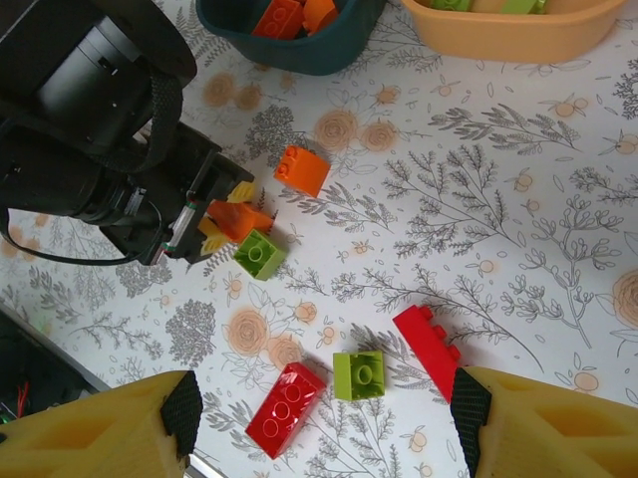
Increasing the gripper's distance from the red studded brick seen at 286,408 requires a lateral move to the right.
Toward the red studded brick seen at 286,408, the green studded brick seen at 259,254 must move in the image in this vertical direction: down.
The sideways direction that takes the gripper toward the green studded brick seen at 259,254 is left.
